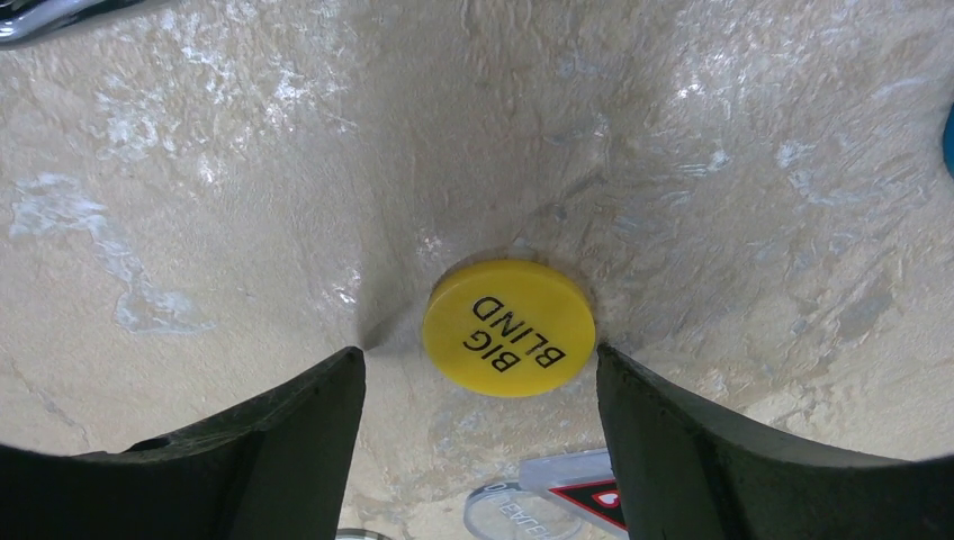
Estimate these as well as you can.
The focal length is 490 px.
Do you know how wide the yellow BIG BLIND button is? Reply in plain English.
0.049 meters wide.

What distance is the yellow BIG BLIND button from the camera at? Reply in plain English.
Maybe 0.138 meters.

